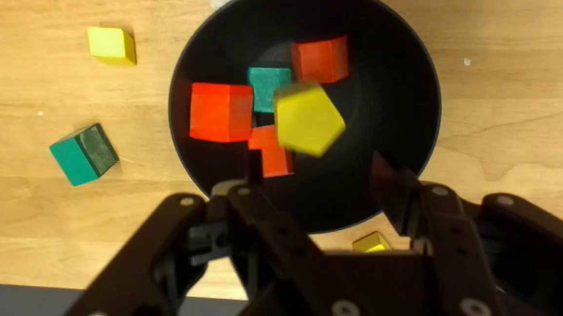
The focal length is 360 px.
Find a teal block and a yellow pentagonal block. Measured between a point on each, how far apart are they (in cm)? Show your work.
Teal block: at (84, 154), depth ≈ 29.1 cm
Yellow pentagonal block: at (308, 118), depth ≈ 22.1 cm
Offset in the image plane ≈ 17.3 cm
Depth offset = 29.1 - 22.1 = 7.0 cm
Distance = √(offset in the image plane² + depth offset²) = √(17.3² + 7.0²) = 18.7 cm
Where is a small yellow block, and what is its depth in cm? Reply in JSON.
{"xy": [112, 45], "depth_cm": 27.0}
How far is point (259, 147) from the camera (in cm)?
26.2
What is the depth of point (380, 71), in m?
0.254
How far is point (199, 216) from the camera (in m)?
0.114
